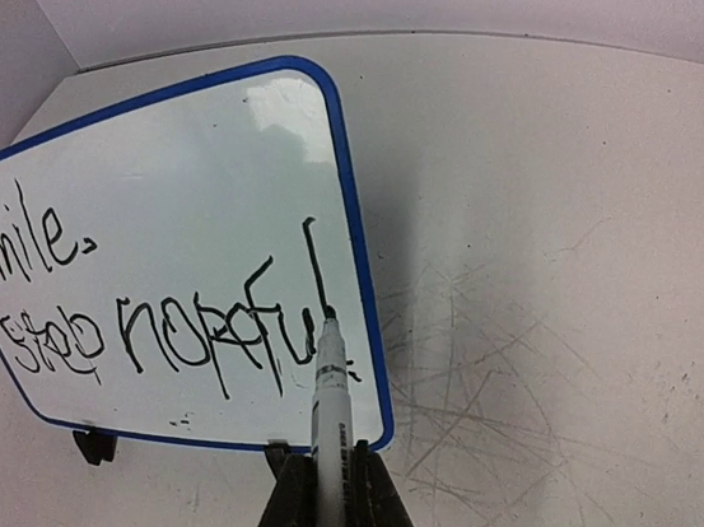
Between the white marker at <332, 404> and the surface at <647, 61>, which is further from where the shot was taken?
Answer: Looks like the surface at <647, 61>.
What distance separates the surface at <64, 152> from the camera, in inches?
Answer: 7.3 in, roughly.
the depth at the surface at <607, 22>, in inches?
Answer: Maybe 17.1 in.
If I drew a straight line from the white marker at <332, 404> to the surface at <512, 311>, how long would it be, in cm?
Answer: Around 22.4 cm, point to point.
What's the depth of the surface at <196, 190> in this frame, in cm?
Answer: 18.5 cm or so.
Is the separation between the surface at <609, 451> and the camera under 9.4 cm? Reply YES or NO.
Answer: NO
